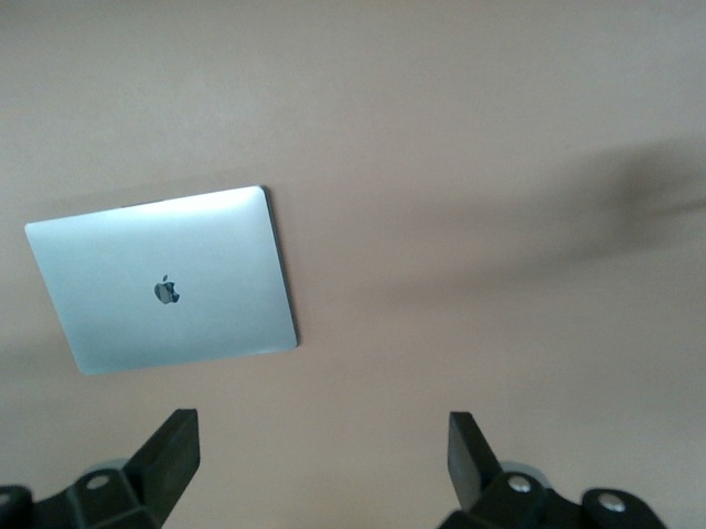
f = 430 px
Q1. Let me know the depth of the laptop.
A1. 535 millimeters.

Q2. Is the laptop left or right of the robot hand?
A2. Left.

